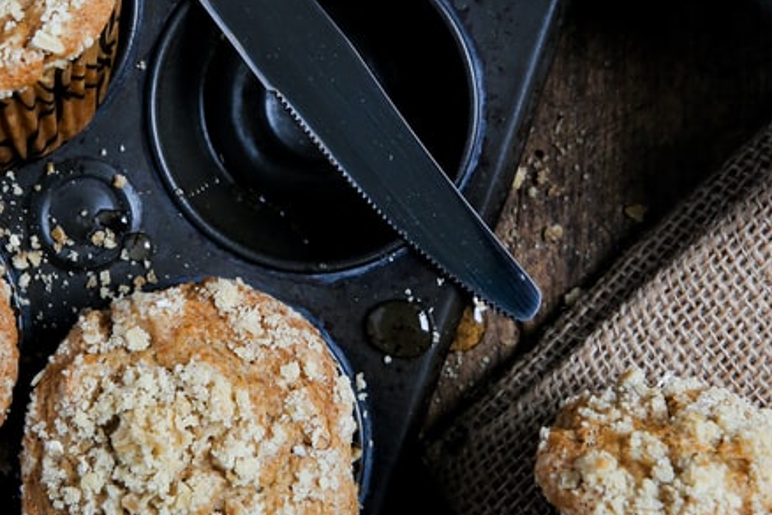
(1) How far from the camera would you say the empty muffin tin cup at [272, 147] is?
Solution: Approximately 54.9 cm.
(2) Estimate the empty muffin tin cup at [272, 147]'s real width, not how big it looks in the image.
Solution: Approximately 6.8 cm.
